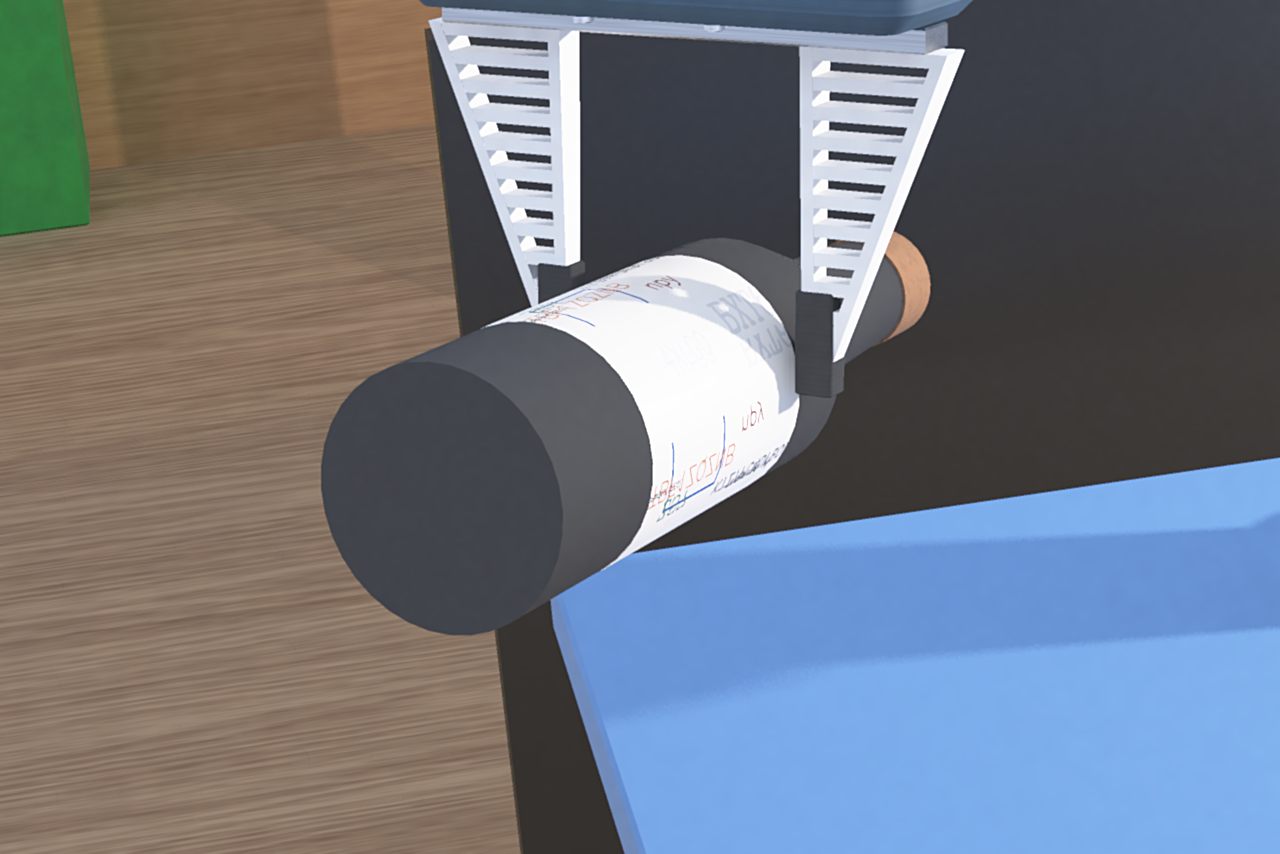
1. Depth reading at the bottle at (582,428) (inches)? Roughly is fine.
~26 inches
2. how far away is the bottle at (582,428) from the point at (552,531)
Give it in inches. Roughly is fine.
~1 inch
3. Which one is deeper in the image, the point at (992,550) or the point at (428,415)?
the point at (992,550)
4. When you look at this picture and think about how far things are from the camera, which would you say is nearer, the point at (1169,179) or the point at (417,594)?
the point at (417,594)
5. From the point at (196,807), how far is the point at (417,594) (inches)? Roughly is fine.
~67 inches
